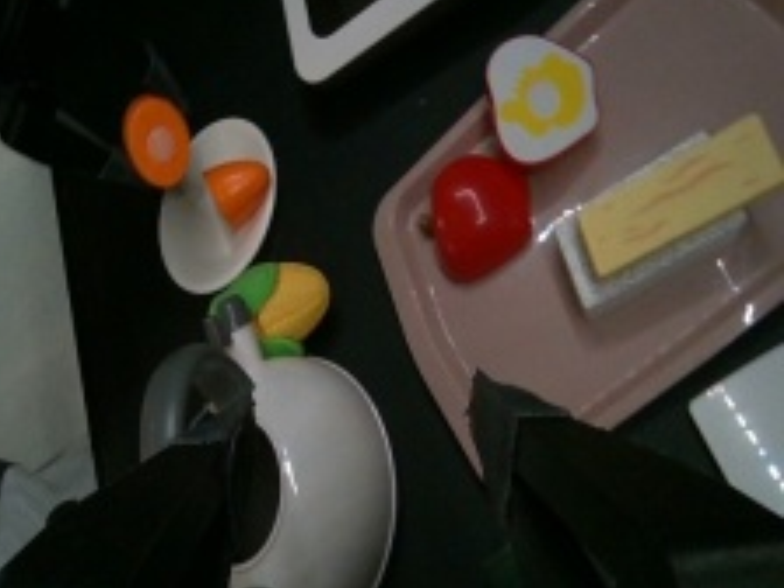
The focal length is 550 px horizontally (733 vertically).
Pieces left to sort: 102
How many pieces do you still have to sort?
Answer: 102 pieces
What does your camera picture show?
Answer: It shows colourful toy food on and around a pinkish tray, with white dishware nearby on a dark surface.
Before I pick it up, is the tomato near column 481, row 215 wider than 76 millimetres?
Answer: no
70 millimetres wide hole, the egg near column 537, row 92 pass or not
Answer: yes
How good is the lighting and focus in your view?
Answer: The view is rather dim and slightly blurry, with some bright reflections on the shiny surfaces.
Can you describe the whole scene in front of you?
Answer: I see a dark surface with a pinkish tray holding a shiny red toy fruit or vegetable, a piece that looks like an egg, and a yellow slab with reddish streaks on a whitish block. To the left are a white oval dish with an orange piece in it, another orange piece beside it, a yellow and green toy that looks like corn, and a white rounded container with a handle. My dark gripper fingers are at the bottom.
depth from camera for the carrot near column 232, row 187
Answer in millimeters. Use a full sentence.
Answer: The carrot near column 232, row 187 appears at a camera distance of 371 millimetres.
